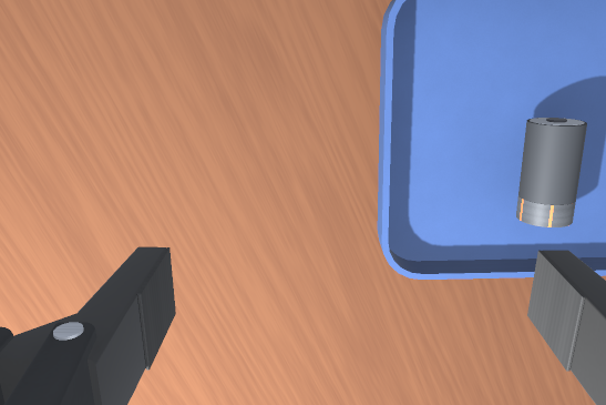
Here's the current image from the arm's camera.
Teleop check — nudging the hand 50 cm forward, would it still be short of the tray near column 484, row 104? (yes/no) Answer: No
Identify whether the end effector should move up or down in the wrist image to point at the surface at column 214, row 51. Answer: Up
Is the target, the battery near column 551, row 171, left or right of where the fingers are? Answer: Right
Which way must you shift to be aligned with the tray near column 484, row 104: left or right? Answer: Right
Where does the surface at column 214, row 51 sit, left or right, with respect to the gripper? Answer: Left
